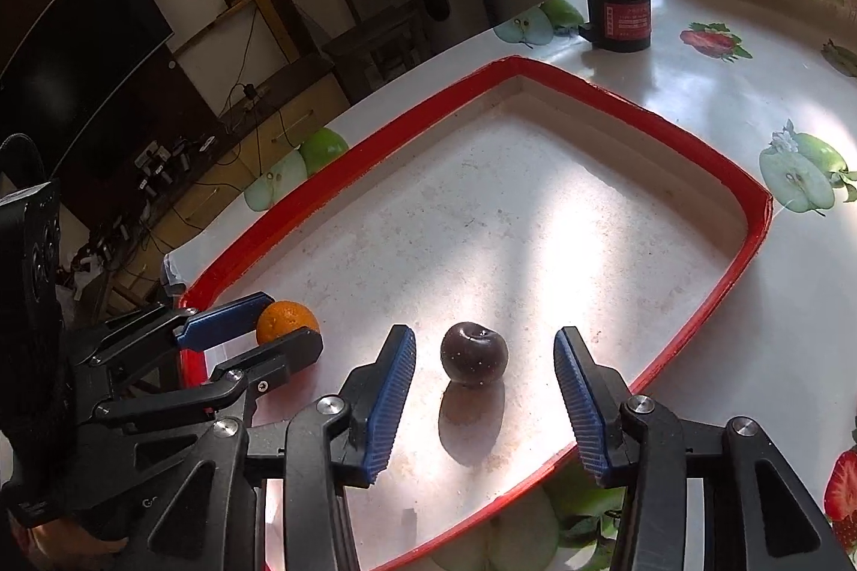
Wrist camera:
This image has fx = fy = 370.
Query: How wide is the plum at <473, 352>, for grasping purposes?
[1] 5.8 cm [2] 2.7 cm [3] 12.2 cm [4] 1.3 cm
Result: [2]
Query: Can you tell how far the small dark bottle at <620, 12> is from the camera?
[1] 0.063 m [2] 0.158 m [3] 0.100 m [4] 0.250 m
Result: [4]
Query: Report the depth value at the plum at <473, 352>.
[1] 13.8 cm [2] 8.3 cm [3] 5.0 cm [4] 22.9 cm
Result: [1]
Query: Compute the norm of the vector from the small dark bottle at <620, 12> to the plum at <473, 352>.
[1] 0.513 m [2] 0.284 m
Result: [2]
